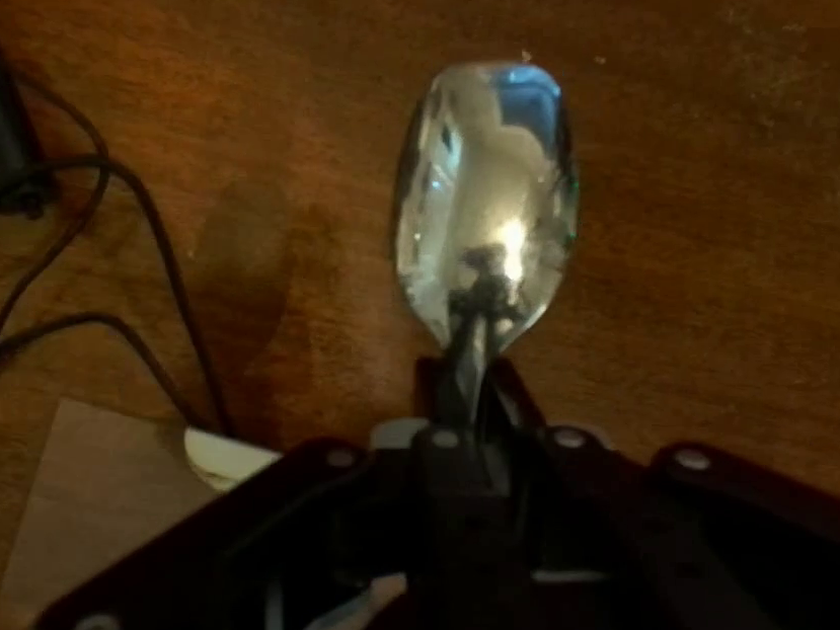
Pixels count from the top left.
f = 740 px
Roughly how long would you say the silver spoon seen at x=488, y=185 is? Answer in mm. About 67mm, I think.
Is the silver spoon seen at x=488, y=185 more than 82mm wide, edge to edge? No
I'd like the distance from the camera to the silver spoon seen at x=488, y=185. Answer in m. Maybe 0.152m.
